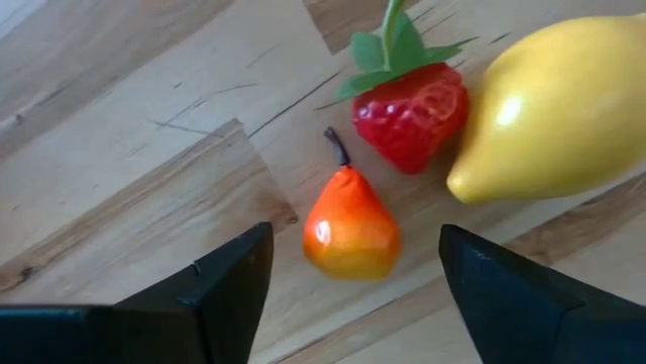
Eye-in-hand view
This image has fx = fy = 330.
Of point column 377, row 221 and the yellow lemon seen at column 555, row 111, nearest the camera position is the yellow lemon seen at column 555, row 111.
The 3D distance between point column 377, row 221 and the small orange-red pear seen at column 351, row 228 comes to 0.8 cm.
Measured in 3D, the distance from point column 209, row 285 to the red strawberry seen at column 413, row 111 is 6.2 cm.
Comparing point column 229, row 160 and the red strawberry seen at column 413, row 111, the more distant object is point column 229, row 160.
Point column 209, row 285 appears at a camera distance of 6.4 cm.
